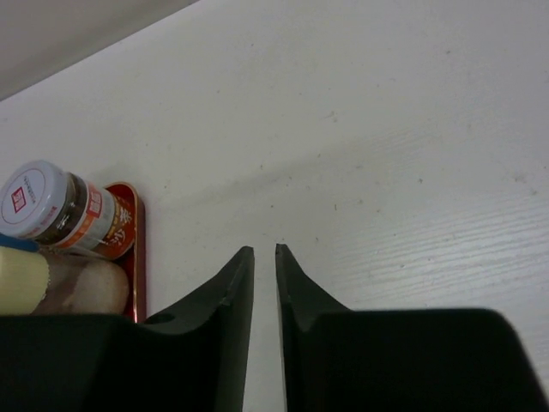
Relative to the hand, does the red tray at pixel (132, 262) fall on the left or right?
left

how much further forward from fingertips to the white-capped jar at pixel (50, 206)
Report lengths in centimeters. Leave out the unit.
7.4

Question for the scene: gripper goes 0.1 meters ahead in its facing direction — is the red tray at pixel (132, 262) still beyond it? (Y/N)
N

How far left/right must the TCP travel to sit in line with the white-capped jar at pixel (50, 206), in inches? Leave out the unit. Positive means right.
-6.1

